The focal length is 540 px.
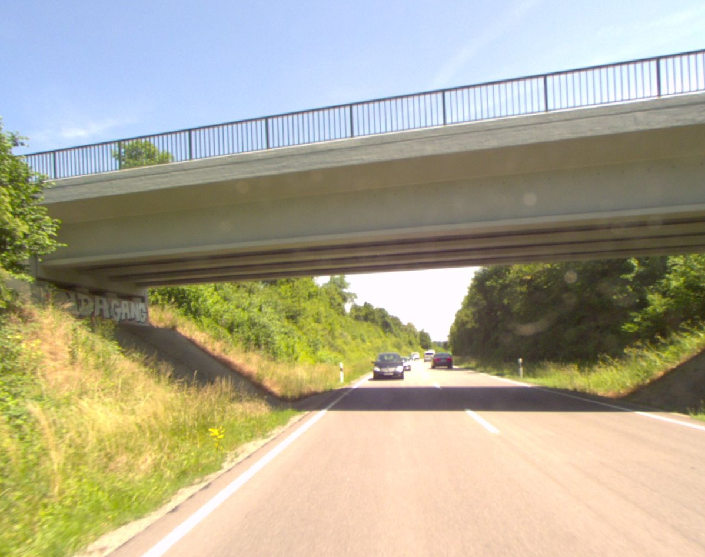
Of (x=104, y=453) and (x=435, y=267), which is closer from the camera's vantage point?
(x=104, y=453)

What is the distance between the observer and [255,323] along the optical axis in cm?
3249

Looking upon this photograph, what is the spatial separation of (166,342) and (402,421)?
15.0 metres

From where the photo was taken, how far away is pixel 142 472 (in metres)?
7.17

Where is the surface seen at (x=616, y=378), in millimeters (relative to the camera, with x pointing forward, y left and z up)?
(21750, -11298, -4241)

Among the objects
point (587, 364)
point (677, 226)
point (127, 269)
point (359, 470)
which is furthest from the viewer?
point (587, 364)

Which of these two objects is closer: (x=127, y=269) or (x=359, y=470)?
(x=359, y=470)

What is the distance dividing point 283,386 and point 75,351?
12671 millimetres

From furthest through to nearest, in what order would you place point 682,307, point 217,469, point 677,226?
point 682,307
point 677,226
point 217,469

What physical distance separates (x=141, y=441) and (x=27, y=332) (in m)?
6.55

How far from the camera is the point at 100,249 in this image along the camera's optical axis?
18938 mm

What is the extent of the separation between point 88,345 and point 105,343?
2.42 meters

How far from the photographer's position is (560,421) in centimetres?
1157

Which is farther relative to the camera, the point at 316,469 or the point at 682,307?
the point at 682,307

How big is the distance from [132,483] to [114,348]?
1057 cm

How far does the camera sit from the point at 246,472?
7.46m

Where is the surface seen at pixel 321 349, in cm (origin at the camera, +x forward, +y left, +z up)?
(5218, 285, -706)

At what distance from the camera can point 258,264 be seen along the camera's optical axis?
63.4 feet

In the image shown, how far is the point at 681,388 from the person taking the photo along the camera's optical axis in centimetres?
1789

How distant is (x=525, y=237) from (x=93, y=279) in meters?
16.9

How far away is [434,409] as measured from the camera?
14.4 m

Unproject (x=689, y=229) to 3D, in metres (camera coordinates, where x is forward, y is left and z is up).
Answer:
(14.75, -9.48, 1.33)

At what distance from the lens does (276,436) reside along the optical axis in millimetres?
11276
